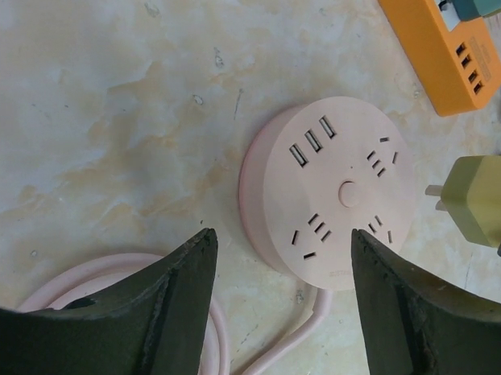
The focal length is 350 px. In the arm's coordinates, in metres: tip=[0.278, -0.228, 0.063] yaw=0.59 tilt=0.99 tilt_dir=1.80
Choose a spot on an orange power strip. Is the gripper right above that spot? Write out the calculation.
Orange power strip: pixel (447, 44)
Where the gripper would land: (256, 233)
Offset right in the picture ≈ 0.132 m
Offset up in the picture ≈ 0.120 m
Picture right, in the arm's axes = (cos(yaw), sin(yaw)) = (cos(0.59), sin(0.59)) = (0.831, 0.556)
Picture up, in the arm's axes = (-sin(yaw), cos(yaw)) = (-0.556, 0.831)
Move = offset right × picture right + offset up × picture up = 0.132 × (0.831, 0.556) + 0.120 × (-0.556, 0.831) = (0.043, 0.173) m
Goal = tip + move = (0.278, -0.228) + (0.043, 0.173) = (0.321, -0.055) m
Length of the move = √(0.043² + 0.173²) = 0.178 m
Lined up (within 0.02 m)? 0.178 ≥ 0.02, so no
